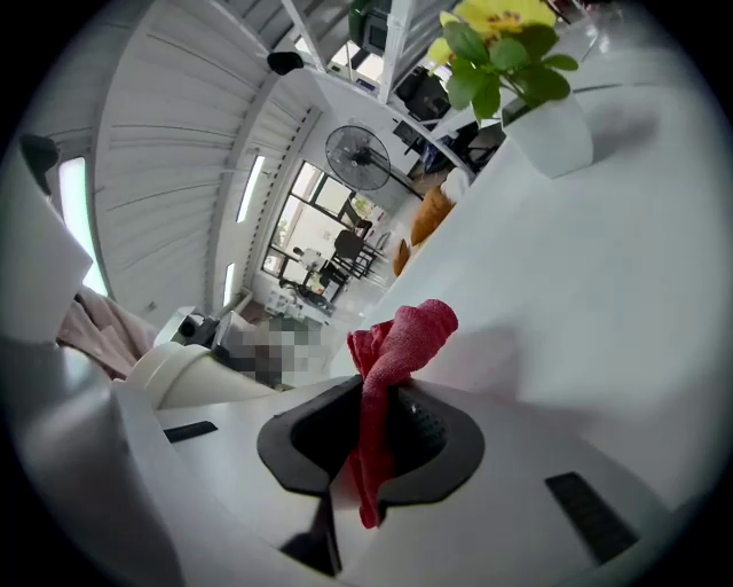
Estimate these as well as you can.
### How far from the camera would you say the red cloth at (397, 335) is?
around 0.098m

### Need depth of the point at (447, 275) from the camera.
around 0.181m

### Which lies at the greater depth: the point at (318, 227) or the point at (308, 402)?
the point at (318, 227)

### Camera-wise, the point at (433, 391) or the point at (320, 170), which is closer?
the point at (433, 391)

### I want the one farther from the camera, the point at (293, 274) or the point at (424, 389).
the point at (293, 274)

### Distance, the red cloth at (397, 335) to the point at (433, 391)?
around 0.036m

